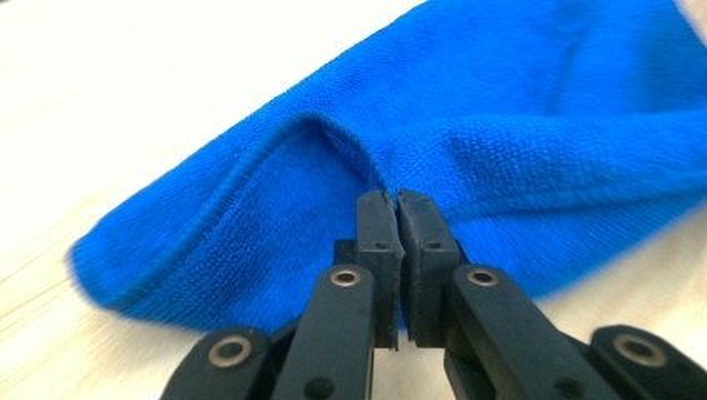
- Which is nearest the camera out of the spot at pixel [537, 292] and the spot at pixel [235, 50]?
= spot at pixel [537, 292]
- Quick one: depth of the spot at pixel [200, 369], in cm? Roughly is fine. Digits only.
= 6
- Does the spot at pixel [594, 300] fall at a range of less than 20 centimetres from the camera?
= Yes.
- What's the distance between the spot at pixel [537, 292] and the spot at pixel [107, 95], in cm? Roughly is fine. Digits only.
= 21
